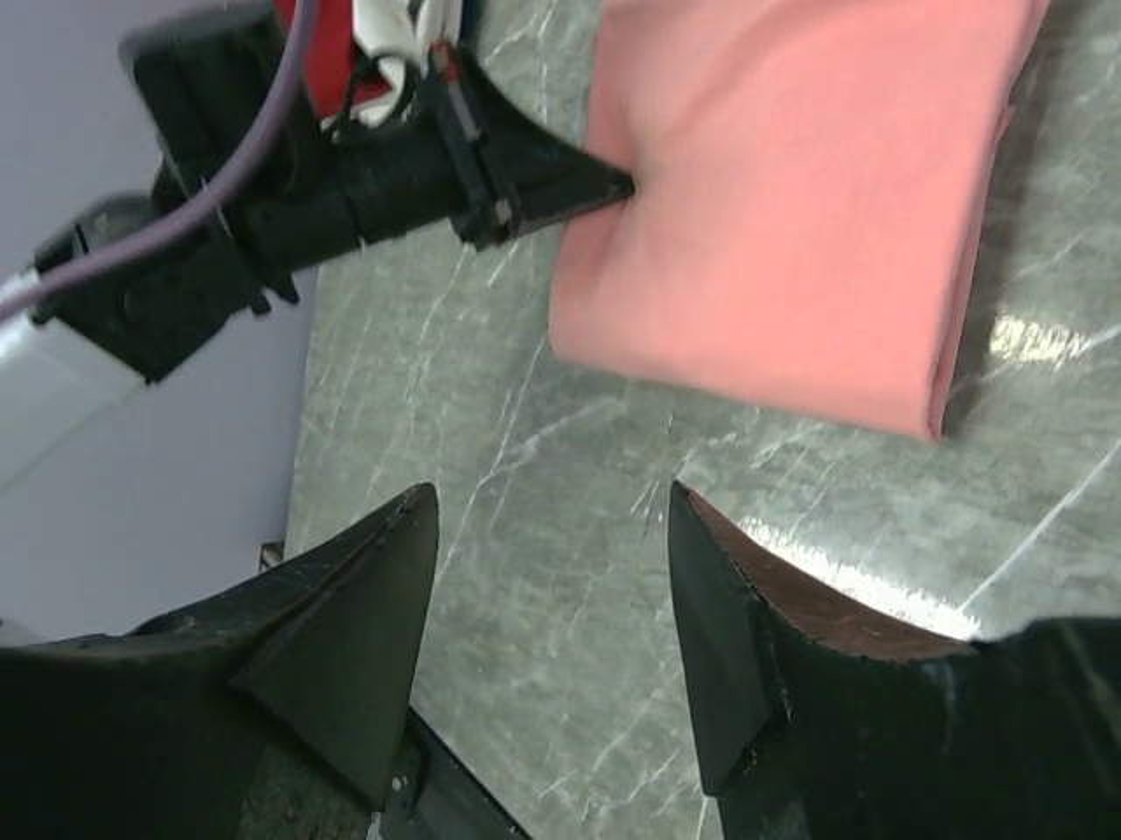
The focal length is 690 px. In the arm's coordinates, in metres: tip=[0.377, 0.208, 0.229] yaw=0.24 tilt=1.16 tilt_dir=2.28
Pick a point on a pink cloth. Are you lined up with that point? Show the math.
Pink cloth: pixel (808, 140)
Spot straight below the gripper: (927, 486)
Offset right in the picture: about -0.036 m
Offset up in the picture: about 0.157 m
Picture right, in the arm's axes = (cos(yaw), sin(yaw)) = (cos(0.24), sin(0.24)) = (0.971, 0.238)
Picture up, in the arm's axes = (-sin(yaw), cos(yaw)) = (-0.238, 0.971)
Move = offset right * picture right + offset up * picture up = -0.036 * (0.971, 0.238) + 0.157 * (-0.238, 0.971) = (-0.072, 0.144) m
Target = tip + move = (0.377, 0.208) + (-0.072, 0.144) = (0.305, 0.352) m
Distance to move = sqrt((-0.072)^2 + 0.144^2) = 0.161 m
Lined up (within 0.02 m)? 0.161 >= 0.02, so no
